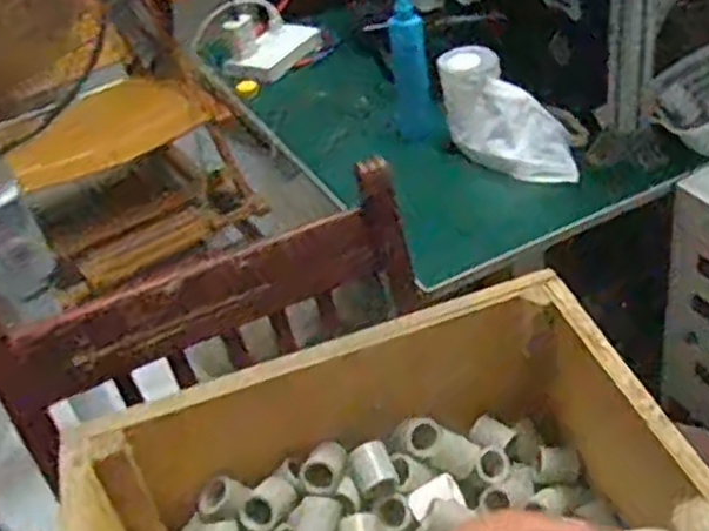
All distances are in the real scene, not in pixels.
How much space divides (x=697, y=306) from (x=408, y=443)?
55.3 cm

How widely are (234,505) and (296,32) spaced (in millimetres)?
989

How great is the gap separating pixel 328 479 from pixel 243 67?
0.923 meters

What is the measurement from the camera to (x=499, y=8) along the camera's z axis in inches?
49.26

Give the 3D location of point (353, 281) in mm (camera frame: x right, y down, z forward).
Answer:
(1, 17, 946)

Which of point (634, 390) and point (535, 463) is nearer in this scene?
point (634, 390)

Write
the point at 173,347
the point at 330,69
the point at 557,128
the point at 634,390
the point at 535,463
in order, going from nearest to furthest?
the point at 634,390 < the point at 535,463 < the point at 173,347 < the point at 557,128 < the point at 330,69

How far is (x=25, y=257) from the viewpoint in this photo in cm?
156.6

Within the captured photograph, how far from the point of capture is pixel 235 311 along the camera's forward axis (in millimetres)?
900

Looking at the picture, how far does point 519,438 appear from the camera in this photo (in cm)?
77.1

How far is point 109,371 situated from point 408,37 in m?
0.585

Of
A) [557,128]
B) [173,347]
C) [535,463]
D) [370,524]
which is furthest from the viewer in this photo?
[557,128]

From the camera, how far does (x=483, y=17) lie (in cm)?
126.7

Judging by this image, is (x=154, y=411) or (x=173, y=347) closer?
(x=154, y=411)

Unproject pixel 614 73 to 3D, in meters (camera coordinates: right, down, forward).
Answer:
(0.347, -0.259, 1.106)

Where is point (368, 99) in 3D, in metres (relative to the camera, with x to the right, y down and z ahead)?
(0.026, -0.284, 1.478)

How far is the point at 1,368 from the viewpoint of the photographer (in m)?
0.811

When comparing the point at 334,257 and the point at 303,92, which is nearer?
the point at 334,257

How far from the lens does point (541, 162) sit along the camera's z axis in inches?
44.11

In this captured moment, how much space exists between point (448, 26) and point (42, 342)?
75.4 centimetres

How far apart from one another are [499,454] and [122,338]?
37.2 centimetres

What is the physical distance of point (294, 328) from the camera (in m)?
0.921

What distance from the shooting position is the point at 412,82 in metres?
1.190
